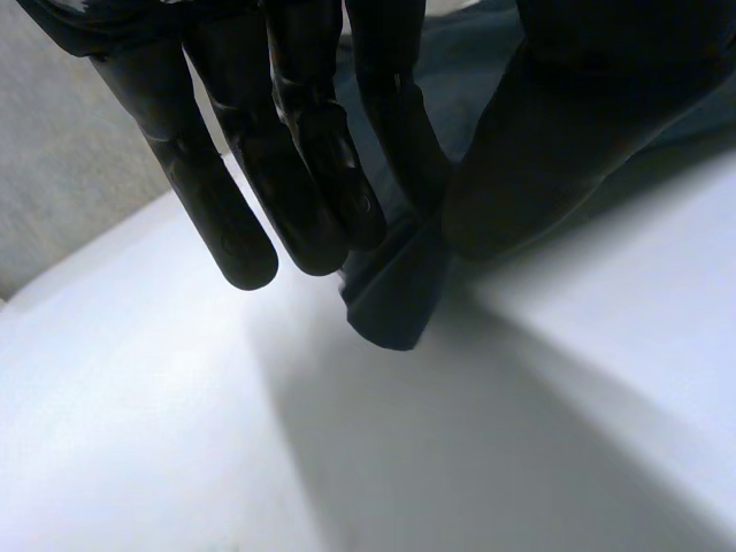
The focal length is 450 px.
[request] Estimate the camera's range to the spot at column 24, row 46. (in cm) Roughly is fine.
[reply] It's roughly 50 centimetres from the lens.
[request] Which is farther away in this picture, the spot at column 92, row 158 or the spot at column 419, row 436?
[reply] Farther: the spot at column 92, row 158
[request] Camera distance of the spot at column 206, row 500, in cm? Roughly is fine.
[reply] About 16 centimetres.
[request] what is distance of the spot at column 92, row 221 to the camera
(in cm) Roughly is fine.
[reply] About 60 centimetres.
[request] camera to the spot at column 132, row 511 distance pls
(in cm) Roughly is fine.
[reply] Maybe 17 centimetres.
[request] How far does the spot at column 206, row 500 sit from the spot at column 24, row 46, in cm? Roughly is fine.
[reply] approx 59 centimetres
[request] Along the viewing direction, how far away is the spot at column 291, row 467, in cm? Roughly is fine.
[reply] I'd say 15 centimetres.
